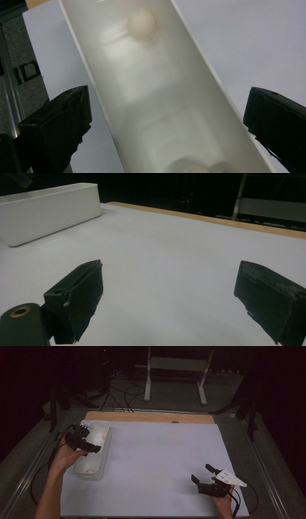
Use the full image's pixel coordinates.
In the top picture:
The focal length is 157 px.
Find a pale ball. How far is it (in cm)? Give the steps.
Position in the image: (141, 24)
Edges: (132, 12), (151, 36)
Span in pixels = √((151 − 132)² + (36 − 12)²) = 31 px
Actual span ≈ 4.5 cm
Depth = focal length × actual span ÷ span in pixels = 157 × 4.5 ÷ 31 = 22.8 cm
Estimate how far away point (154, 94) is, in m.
0.22
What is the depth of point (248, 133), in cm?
10.1
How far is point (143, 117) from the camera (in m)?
0.21
